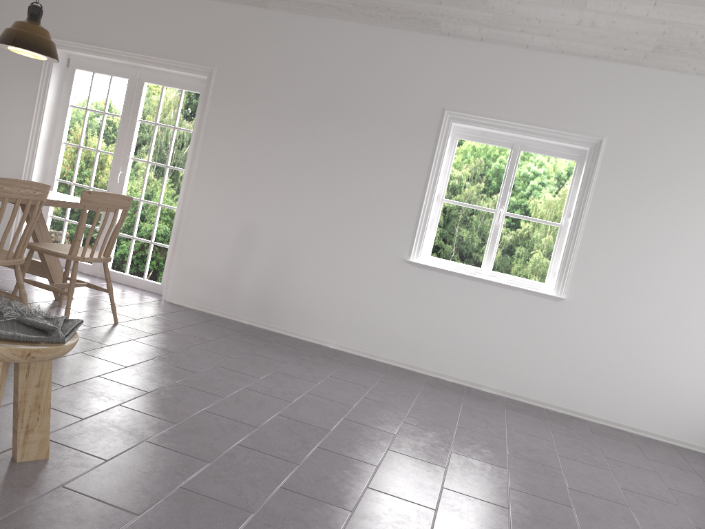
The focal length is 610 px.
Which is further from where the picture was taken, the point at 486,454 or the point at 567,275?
the point at 567,275

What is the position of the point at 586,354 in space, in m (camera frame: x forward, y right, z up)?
(4.61, 1.77, -0.68)

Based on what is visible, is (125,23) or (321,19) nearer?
(321,19)

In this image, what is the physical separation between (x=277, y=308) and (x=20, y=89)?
3238mm

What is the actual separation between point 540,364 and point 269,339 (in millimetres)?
2123

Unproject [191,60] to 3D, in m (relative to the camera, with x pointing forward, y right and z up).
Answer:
(5.32, -1.41, 1.78)

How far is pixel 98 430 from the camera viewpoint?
2.54 metres

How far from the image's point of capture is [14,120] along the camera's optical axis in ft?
18.9

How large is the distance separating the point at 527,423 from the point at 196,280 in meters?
2.98

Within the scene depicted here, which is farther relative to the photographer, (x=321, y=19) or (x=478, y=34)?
(x=321, y=19)

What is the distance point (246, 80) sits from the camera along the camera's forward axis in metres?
5.20

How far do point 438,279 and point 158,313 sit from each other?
7.40 ft

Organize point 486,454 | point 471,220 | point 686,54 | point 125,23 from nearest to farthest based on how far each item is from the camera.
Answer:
point 486,454
point 686,54
point 471,220
point 125,23

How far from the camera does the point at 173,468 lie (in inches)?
93.1

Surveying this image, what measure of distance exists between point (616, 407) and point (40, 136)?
554 centimetres

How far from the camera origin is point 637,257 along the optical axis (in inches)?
178

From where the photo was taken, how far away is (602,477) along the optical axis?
3.39 metres

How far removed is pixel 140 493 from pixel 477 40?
4.02 m

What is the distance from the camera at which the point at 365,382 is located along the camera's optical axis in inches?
167

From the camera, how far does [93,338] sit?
3806 mm

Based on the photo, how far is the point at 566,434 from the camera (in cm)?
410

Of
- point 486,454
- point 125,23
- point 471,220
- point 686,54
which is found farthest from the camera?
point 125,23

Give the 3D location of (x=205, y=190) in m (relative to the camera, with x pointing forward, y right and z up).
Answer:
(5.31, -1.28, 0.64)
